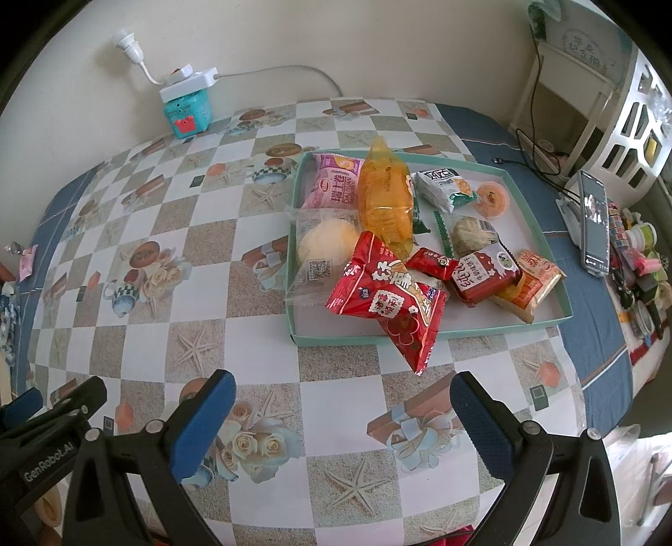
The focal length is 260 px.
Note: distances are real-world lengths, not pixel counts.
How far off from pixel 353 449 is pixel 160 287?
249mm

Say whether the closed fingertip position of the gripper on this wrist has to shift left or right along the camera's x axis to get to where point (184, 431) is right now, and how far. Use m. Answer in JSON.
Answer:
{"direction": "left", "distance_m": 0.050}

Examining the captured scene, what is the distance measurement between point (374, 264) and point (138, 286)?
263 mm

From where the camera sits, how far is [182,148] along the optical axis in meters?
0.354

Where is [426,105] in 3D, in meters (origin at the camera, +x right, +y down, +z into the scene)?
(0.178, -0.392, 0.404)

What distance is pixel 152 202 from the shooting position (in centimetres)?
29.3

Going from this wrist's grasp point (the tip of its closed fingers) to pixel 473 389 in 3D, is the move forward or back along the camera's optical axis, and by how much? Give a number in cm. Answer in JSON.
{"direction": "back", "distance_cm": 4.5}

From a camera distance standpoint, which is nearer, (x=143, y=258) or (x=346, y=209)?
(x=346, y=209)

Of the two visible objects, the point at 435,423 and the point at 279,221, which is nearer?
the point at 435,423

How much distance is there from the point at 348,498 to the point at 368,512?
2.1cm

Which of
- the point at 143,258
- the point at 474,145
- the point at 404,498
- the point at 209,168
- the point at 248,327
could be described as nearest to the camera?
the point at 404,498

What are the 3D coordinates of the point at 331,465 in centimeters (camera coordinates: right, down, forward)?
(-0.7, 12.9, 16.6)

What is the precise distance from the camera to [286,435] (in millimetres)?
177

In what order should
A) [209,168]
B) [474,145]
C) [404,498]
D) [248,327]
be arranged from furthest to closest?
1. [474,145]
2. [209,168]
3. [248,327]
4. [404,498]

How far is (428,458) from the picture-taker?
0.165 metres

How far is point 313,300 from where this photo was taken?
19.0cm

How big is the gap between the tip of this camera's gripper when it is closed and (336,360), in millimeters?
80

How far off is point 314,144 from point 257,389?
1.097ft

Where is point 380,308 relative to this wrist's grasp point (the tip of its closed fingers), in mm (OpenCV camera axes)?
(23, -29, 23)

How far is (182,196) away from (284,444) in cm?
33.3

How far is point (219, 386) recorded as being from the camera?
8.8cm

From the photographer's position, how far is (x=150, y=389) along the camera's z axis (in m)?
0.186

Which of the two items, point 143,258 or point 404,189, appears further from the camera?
point 143,258

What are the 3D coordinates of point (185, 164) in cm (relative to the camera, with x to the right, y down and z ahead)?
(-25.6, -21.6, 32.8)

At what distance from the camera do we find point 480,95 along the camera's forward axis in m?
0.408

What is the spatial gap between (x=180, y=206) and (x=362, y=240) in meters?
0.266

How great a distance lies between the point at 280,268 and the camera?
244 mm
